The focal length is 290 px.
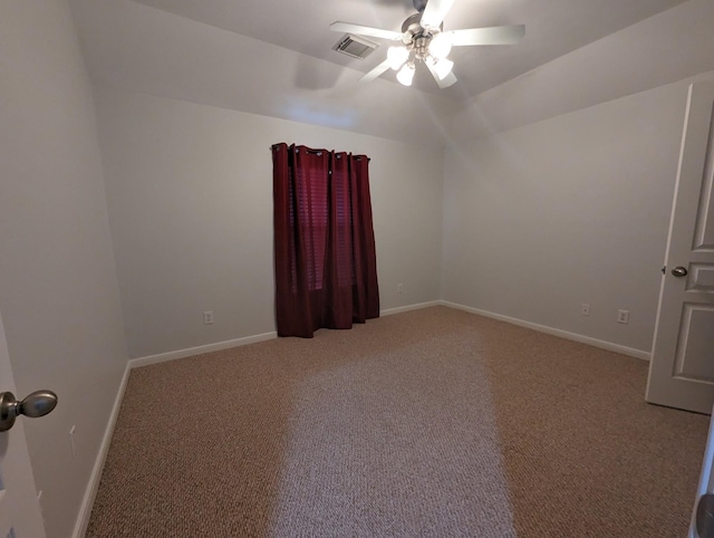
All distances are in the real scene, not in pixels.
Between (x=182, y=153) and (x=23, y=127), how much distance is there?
5.69ft

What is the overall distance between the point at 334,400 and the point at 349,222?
6.79 ft

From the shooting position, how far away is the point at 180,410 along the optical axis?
6.27ft

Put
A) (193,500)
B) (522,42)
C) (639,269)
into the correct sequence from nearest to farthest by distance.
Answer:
1. (193,500)
2. (522,42)
3. (639,269)

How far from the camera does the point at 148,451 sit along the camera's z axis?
61.2 inches

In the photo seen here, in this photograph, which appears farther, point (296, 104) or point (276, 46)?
point (296, 104)

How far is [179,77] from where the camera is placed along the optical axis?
2309 mm

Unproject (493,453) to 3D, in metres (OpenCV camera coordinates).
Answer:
(0.73, 0.99, 1.53)

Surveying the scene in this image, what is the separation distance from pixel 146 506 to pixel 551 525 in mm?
1703

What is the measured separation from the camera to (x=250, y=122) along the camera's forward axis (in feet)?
9.27

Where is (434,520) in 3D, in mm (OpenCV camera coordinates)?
(320, 1038, 1183)

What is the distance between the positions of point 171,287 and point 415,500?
254 cm

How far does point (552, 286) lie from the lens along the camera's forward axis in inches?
126

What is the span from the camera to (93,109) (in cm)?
215

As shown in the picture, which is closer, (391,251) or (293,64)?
(293,64)

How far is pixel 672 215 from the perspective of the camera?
183cm

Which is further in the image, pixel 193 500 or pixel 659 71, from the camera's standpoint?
pixel 659 71

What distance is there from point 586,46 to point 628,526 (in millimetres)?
3074

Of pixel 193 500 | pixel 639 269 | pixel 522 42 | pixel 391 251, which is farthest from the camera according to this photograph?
pixel 391 251

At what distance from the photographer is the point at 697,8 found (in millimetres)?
1801

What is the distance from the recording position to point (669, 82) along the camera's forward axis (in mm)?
2312

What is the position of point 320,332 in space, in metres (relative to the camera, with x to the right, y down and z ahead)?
(-0.42, 0.74, 3.36)

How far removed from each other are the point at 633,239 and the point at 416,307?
248cm
